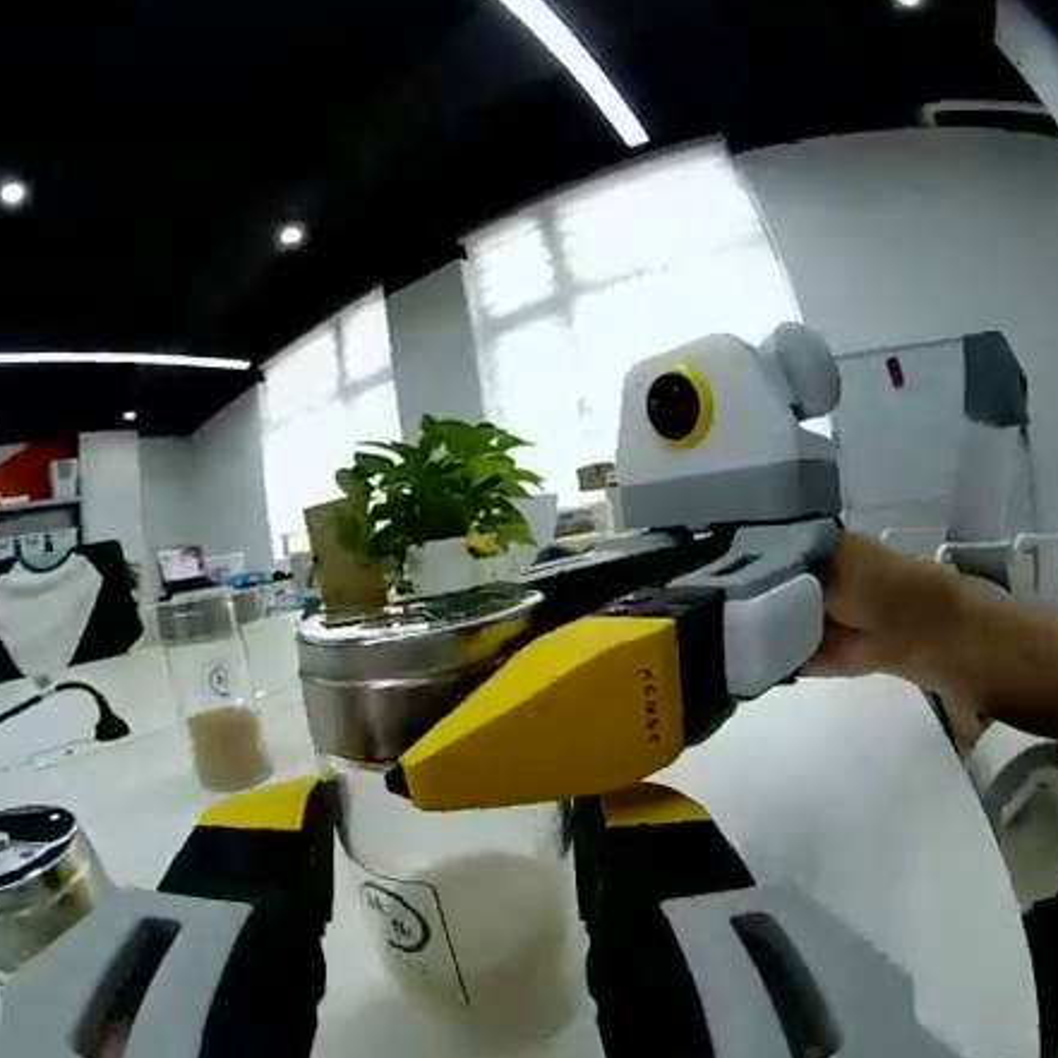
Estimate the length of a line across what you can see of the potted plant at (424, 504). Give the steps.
Physical size: about 37.0 cm
Edges: (344, 495), (525, 517)
Apparent size = sqrt((525 - 344)^2 + (517 - 495)^2) = 182 px
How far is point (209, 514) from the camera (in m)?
4.886
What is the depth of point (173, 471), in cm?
477.6
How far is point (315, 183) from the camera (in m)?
2.201
